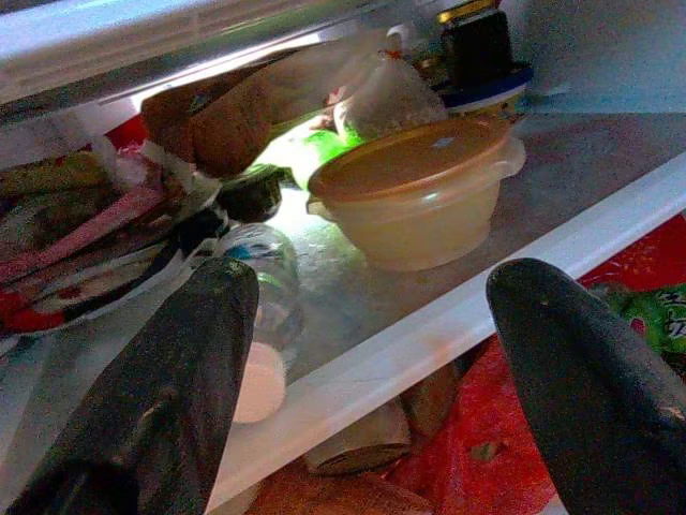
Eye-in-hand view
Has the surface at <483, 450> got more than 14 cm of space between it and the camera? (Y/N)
Y.
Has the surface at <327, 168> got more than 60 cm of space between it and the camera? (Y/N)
N.
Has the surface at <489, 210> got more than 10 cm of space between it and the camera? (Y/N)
Y.
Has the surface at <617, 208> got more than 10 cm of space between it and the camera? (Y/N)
Y.
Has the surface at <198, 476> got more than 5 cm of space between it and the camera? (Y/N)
Y.
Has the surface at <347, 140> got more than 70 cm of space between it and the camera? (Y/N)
N.
